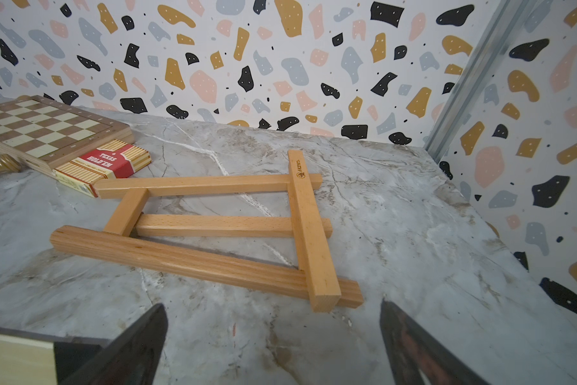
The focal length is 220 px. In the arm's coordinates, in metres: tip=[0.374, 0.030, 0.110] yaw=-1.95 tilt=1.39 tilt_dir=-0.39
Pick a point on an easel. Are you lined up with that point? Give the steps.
Easel: at (217, 226)
Where the gripper would land if lowered straight down: below the image
Error right in the image: about -0.058 m
Error up in the image: about 0.121 m
Image right, in the arm's axes = (cos(yaw), sin(yaw)) = (cos(-1.95), sin(-1.95)) = (-0.370, -0.929)
Image up, in the arm's axes = (-sin(yaw), cos(yaw)) = (0.929, -0.370)
Move = error right * image right + error up * image up = -0.058 * (-0.370, -0.929) + 0.121 * (0.929, -0.370) = (0.134, 0.009) m
Target = tip + move = (0.374, 0.030) + (0.134, 0.009) = (0.508, 0.039) m
Distance to move = sqrt(0.134^2 + 0.009^2) = 0.134 m
Lined up (within 0.02 m)? 0.134 >= 0.02, so no
